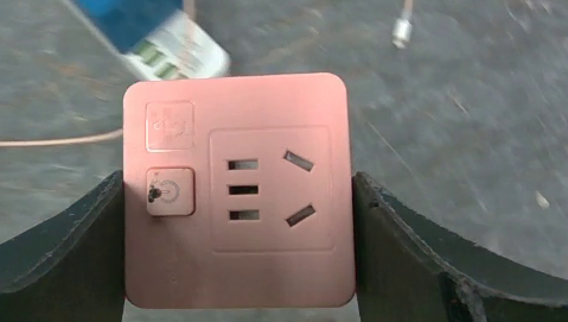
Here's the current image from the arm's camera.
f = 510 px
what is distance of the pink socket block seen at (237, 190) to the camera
0.130 m
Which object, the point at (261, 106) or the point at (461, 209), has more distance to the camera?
the point at (461, 209)
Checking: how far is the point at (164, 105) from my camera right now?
0.131 m
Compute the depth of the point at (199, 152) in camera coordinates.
0.130 m
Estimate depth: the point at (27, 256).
0.086 m
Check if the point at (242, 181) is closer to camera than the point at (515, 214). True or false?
true
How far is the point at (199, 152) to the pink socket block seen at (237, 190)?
0.014 m
